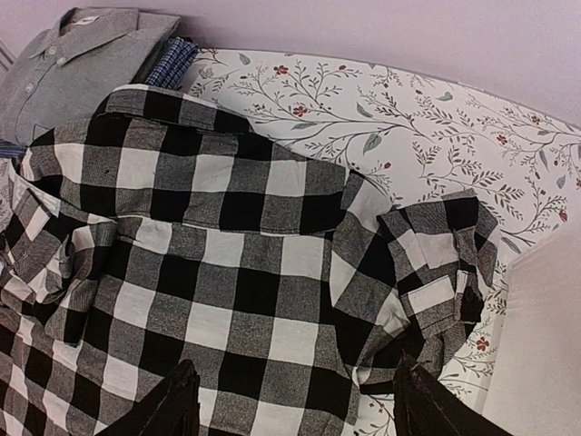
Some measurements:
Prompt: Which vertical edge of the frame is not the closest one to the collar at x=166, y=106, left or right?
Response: Right.

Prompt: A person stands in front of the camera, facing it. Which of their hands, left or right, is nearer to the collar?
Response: Right.

